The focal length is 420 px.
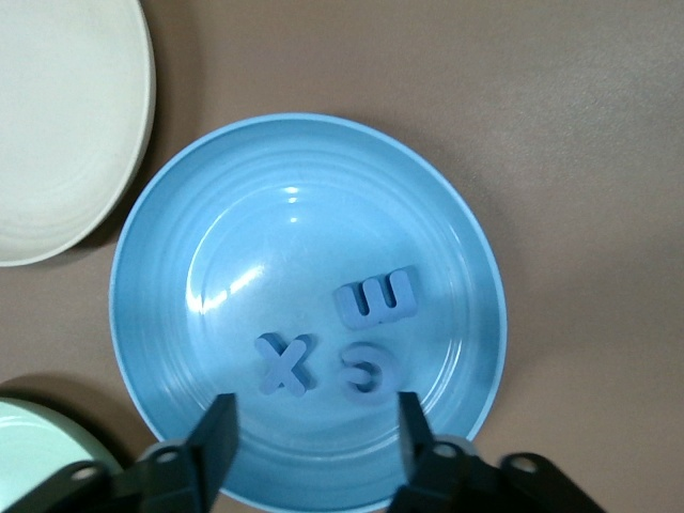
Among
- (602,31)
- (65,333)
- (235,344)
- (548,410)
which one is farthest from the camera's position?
(65,333)

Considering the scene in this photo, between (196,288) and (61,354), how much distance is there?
113mm

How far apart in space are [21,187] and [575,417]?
0.34 meters

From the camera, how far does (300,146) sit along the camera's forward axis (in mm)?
201

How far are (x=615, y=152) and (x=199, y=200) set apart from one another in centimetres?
20.4

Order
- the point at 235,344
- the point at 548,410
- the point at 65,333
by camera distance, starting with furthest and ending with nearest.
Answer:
the point at 65,333 → the point at 235,344 → the point at 548,410

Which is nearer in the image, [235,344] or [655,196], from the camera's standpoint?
[655,196]

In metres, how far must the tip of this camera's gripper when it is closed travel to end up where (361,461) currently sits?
0.07

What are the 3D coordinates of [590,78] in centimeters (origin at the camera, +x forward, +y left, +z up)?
(18.6, -11.2, 8.2)

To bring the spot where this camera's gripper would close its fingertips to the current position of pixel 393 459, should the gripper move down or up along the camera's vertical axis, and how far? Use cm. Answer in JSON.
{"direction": "down", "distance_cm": 4.2}

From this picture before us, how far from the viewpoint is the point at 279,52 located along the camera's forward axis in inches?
8.37

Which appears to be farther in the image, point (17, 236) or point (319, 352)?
point (17, 236)

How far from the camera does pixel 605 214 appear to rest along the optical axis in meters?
0.19

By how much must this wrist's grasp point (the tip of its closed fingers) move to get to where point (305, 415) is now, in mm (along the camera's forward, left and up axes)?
(62, 11, -26)

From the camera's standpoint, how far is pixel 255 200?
217mm

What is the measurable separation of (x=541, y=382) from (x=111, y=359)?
24.8 cm

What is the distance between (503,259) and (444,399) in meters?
0.07

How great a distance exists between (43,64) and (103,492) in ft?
0.81

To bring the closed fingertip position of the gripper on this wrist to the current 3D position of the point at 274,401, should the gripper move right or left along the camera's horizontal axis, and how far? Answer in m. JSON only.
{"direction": "left", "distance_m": 0.028}

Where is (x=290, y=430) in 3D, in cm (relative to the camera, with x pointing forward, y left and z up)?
(22.8, 3.0, -9.5)

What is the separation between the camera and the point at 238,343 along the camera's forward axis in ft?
0.75

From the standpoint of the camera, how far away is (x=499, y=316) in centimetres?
17.9

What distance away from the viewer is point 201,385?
0.23 meters

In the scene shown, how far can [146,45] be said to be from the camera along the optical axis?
199 millimetres

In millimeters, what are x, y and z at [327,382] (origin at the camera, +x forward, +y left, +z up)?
(221, 9, -66)

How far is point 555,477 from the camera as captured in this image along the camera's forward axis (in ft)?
0.32
